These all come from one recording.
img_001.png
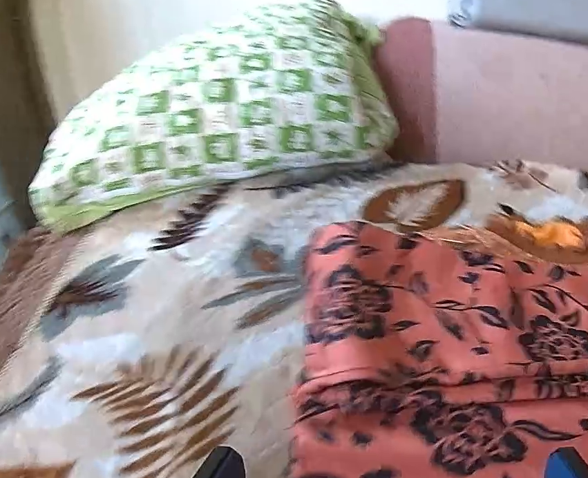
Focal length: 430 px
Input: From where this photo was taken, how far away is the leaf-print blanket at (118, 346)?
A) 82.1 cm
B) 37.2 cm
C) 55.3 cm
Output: B
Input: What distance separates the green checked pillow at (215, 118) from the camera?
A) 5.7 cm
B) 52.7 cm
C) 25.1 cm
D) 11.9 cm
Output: B
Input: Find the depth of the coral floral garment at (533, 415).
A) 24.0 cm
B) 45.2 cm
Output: A
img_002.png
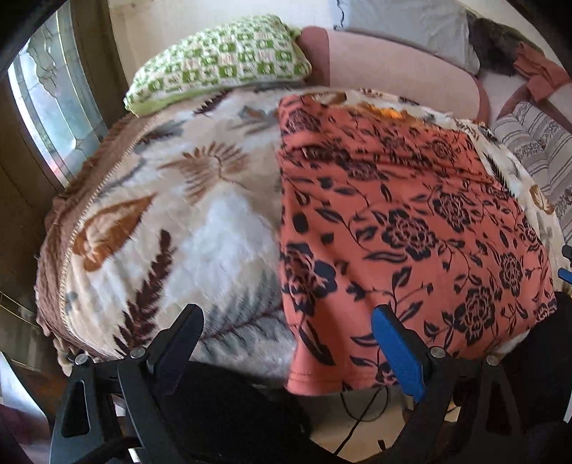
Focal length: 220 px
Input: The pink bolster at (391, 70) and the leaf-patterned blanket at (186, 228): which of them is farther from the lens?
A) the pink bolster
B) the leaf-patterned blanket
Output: A
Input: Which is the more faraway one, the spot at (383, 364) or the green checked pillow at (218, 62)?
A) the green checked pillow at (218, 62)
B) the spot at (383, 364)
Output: A
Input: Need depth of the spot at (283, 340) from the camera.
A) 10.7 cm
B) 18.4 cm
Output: B
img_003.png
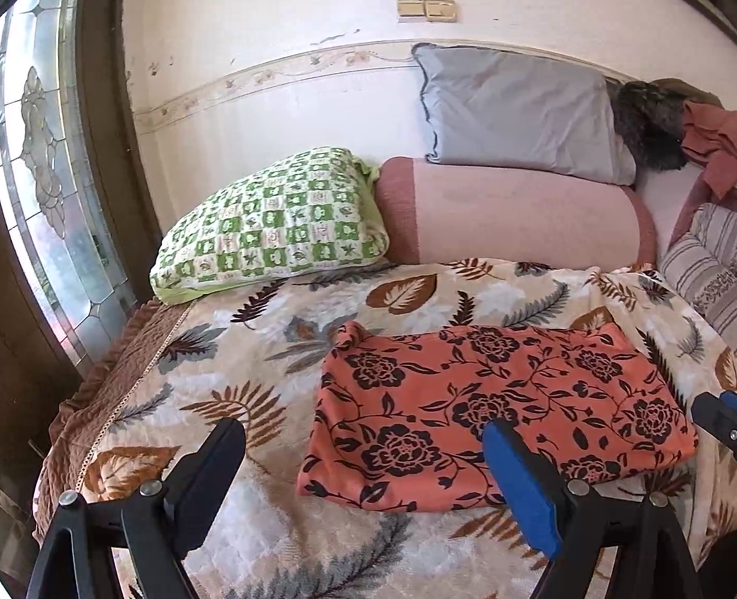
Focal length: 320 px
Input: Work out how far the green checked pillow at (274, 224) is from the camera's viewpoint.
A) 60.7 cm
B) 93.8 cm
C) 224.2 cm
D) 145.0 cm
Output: A
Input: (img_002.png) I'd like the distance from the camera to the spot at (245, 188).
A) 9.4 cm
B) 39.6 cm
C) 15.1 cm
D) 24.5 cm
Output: D
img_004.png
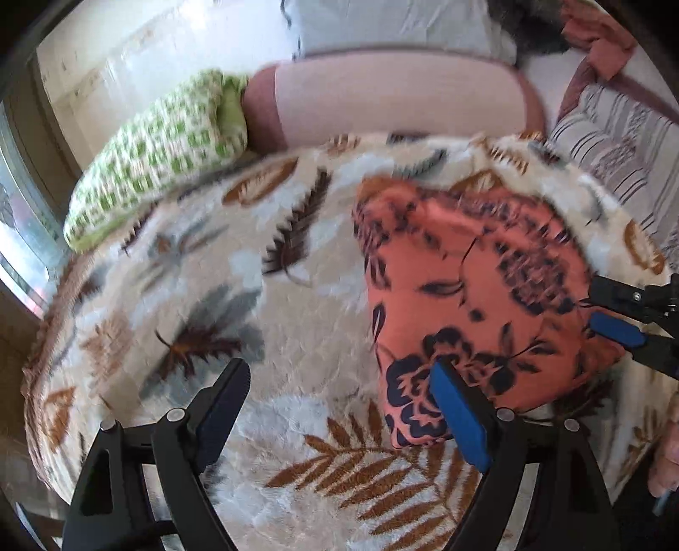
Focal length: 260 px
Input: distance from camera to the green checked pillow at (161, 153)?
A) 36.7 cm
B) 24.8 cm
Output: A
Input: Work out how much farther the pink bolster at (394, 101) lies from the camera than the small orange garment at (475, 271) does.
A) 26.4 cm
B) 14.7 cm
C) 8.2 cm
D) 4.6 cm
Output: A
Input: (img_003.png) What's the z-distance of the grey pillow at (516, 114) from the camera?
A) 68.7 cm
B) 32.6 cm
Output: A
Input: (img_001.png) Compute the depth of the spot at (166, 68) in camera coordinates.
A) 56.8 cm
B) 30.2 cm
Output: A
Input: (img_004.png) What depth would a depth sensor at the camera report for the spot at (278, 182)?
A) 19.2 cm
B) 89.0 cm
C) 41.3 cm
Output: C
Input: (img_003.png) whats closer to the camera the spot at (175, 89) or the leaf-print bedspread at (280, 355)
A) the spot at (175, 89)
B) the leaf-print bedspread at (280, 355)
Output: B
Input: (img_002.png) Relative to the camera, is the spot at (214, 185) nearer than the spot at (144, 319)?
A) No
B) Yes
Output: A
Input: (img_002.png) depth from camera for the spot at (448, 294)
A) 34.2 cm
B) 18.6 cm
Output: B
